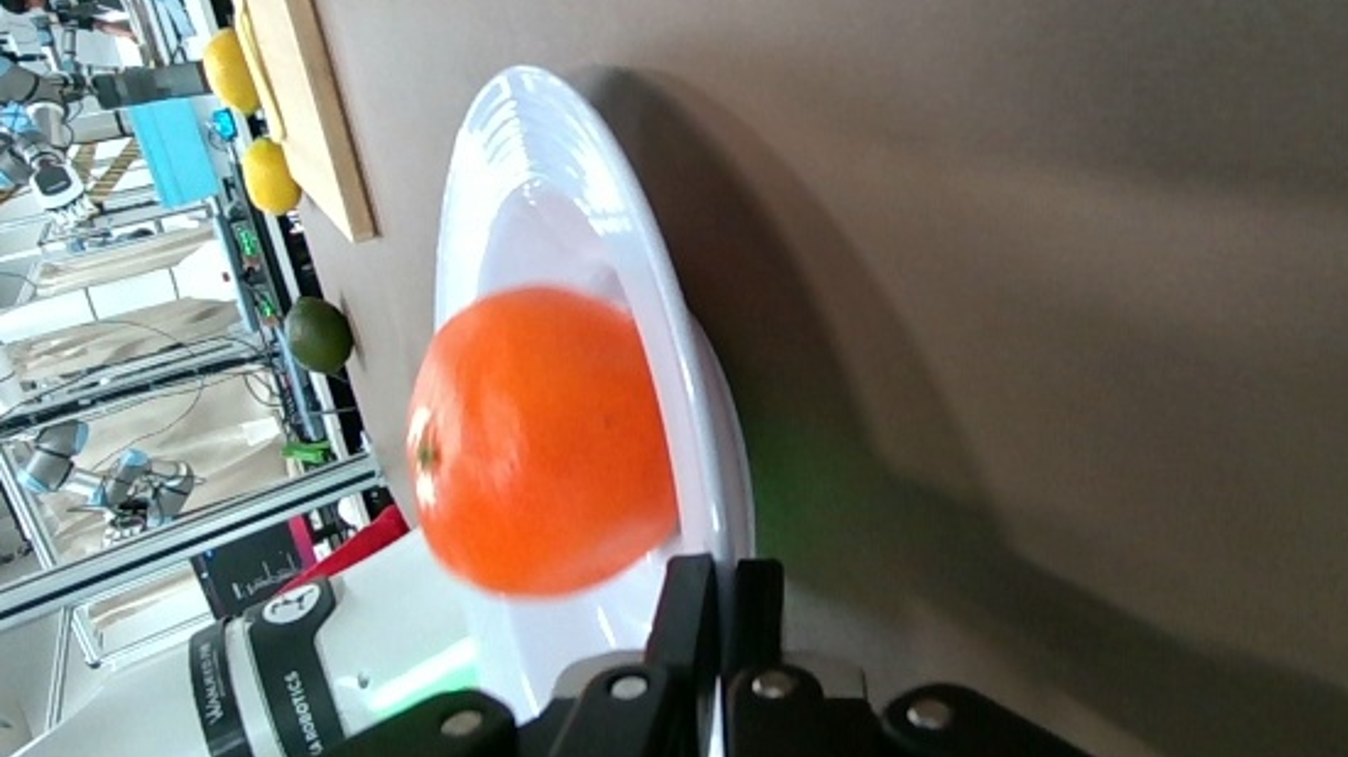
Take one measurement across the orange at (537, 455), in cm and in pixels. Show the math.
Actual size ≈ 6.5 cm
Endpoints: (507, 293), (564, 592)
Size in pixels = √((564 − 507)² + (592 − 293)²) = 304 px
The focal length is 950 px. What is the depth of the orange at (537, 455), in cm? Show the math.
Distance = focal length × actual size ÷ size in pixels = 950 × 6.5 ÷ 304 = 20.3 cm
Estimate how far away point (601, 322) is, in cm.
20.3
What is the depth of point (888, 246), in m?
0.17
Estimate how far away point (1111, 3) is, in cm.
11.3
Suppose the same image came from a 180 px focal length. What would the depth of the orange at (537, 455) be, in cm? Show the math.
Distance = focal length × actual size ÷ size in pixels = 180 × 6.5 ÷ 304 = 3.8 cm
